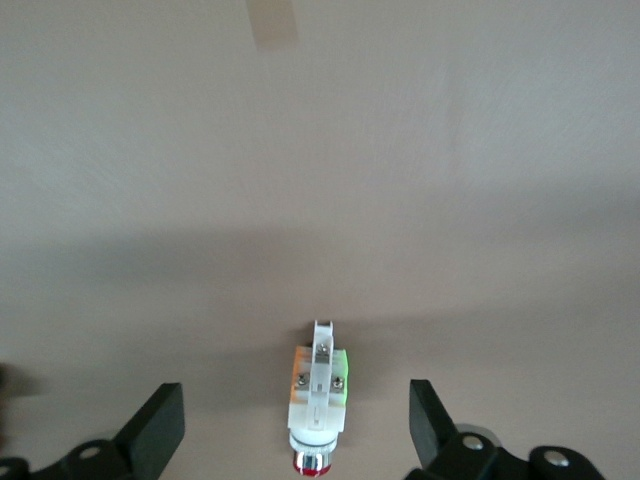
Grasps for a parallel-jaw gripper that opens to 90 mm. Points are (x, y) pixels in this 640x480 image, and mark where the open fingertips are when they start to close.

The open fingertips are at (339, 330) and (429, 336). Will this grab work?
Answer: No

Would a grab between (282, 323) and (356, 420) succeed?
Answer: Yes

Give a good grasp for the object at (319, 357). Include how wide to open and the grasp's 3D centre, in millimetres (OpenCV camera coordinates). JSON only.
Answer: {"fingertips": [[274, 361], [364, 369]], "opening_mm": 52, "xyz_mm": [-2, 71, 226]}

